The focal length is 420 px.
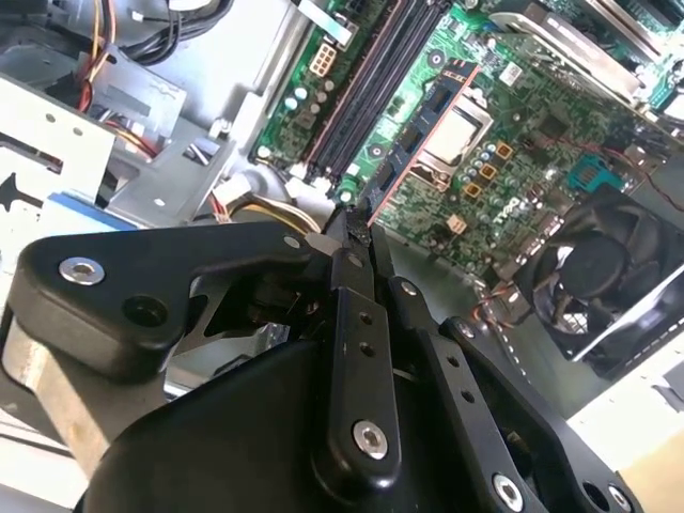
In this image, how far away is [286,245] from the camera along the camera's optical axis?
11.0 centimetres

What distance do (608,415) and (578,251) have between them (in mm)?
103

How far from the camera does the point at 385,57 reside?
28.2cm

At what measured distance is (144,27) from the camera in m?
0.286

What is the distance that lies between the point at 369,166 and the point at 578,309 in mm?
176

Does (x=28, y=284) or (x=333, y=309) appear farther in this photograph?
(x=333, y=309)

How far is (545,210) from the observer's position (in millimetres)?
352

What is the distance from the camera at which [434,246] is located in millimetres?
365

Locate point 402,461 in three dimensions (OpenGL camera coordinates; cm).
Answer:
(1.0, -3.4, -7.0)

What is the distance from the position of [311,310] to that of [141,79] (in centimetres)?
21.5

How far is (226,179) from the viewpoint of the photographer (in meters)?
0.318

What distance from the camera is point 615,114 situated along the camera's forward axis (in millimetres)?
295

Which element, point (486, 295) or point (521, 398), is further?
point (486, 295)

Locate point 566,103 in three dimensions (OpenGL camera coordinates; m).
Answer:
(0.166, 0.112, -0.308)

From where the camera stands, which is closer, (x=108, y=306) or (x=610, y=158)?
(x=108, y=306)

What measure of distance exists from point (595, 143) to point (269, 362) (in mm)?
342

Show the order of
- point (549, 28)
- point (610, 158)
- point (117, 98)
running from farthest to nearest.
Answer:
point (610, 158), point (117, 98), point (549, 28)

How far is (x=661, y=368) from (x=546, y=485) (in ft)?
0.667

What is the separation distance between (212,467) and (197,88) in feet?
1.012

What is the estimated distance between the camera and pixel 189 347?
9.3cm

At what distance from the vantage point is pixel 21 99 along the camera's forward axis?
15.8 centimetres

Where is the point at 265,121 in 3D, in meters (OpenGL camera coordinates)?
(-0.056, 0.100, -0.313)

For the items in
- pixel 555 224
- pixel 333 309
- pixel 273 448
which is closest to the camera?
pixel 273 448
